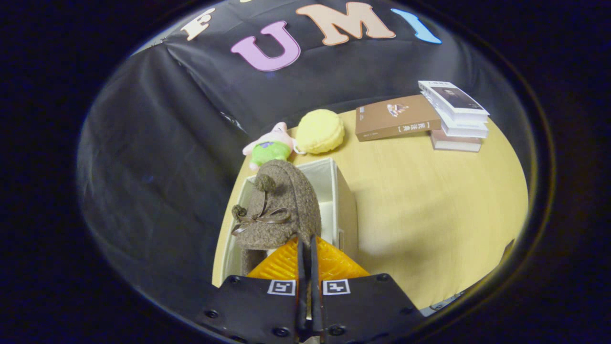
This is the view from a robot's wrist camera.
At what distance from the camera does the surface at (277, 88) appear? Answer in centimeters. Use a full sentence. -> The range from the camera to the surface at (277, 88) is 66.3 cm.
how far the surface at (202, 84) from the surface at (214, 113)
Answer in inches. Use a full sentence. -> The surface at (202, 84) and the surface at (214, 113) are 9.5 in apart.
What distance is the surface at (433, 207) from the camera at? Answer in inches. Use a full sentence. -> The z-distance from the camera to the surface at (433, 207) is 10.6 in.
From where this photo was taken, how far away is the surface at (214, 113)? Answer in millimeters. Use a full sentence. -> Relative to the camera, the surface at (214, 113) sits at a depth of 702 mm.
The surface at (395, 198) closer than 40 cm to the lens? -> Yes.
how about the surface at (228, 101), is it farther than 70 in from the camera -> No.
